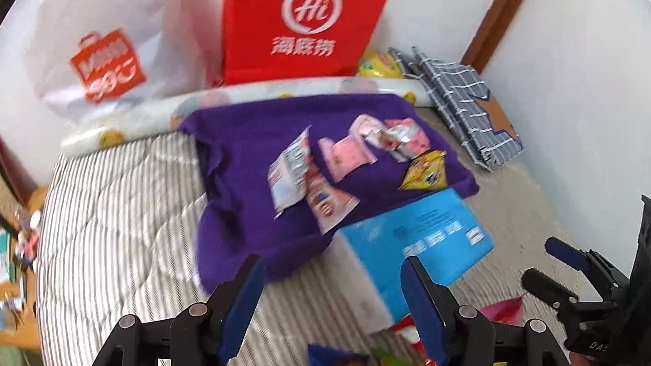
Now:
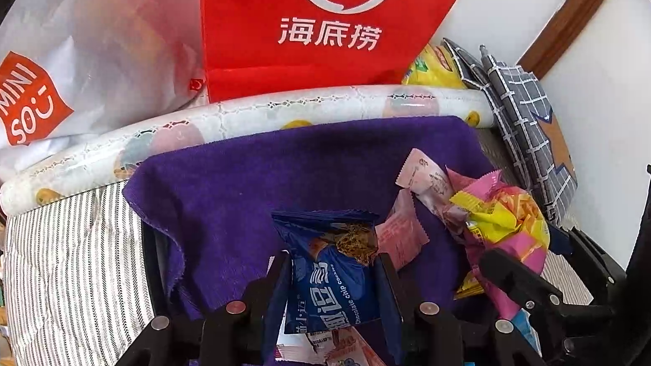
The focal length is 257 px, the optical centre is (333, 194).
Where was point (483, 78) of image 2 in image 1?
[419, 71]
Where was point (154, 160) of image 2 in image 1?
[201, 112]
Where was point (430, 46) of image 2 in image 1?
[376, 54]
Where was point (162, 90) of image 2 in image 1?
[199, 80]
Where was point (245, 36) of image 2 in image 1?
[253, 48]
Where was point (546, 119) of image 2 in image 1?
[483, 98]
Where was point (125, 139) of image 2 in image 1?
[181, 100]
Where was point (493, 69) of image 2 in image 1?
[422, 61]
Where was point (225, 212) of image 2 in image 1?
[243, 143]
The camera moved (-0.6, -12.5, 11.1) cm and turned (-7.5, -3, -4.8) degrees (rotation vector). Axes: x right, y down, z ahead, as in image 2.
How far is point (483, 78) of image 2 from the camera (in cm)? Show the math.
In image 1: (419, 71)
Lens distortion: too large to triangulate
Estimated depth ≈ 32.2 cm
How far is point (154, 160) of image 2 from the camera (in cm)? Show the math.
In image 1: (201, 112)
Lens distortion: too large to triangulate
Estimated depth ≈ 15.4 cm
